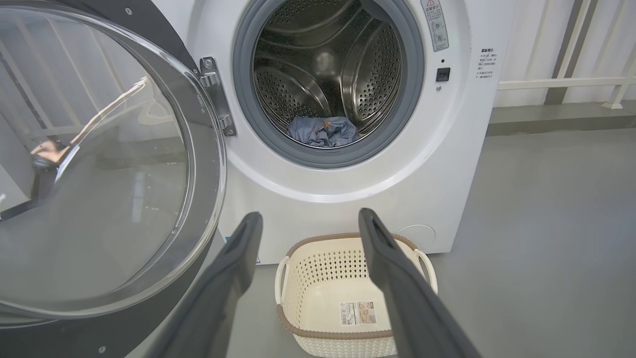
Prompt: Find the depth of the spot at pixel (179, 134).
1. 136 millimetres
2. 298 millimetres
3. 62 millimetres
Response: 2

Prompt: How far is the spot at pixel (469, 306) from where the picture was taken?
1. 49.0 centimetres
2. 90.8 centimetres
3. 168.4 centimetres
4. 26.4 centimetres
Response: 1

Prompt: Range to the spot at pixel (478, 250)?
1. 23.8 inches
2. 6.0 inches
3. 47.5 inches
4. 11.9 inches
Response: 1

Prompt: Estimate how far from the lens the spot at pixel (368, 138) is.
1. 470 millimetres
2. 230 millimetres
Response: 1

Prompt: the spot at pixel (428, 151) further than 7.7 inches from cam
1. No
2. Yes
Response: 2

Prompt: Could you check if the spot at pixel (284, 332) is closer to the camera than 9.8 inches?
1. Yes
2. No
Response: 2

